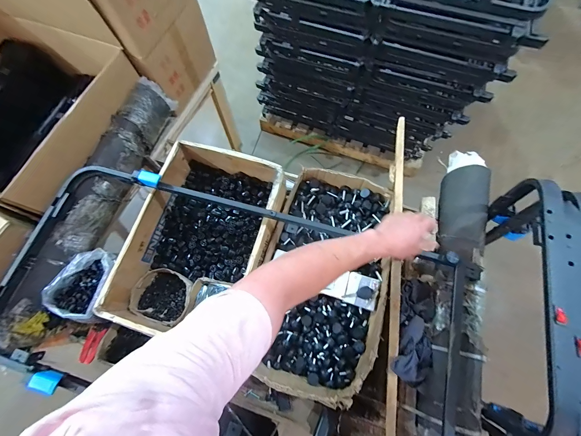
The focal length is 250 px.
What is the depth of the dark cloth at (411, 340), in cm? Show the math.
Endpoints: (422, 281), (409, 386)
Physical size ~ 24.6 cm
Size in pixels = sqrt((422 - 409)**2 + (386 - 281)**2) = 106 px
Distance = focal length * physical size / size in pixels = 250 * 24.6 / 106 = 58.0 cm
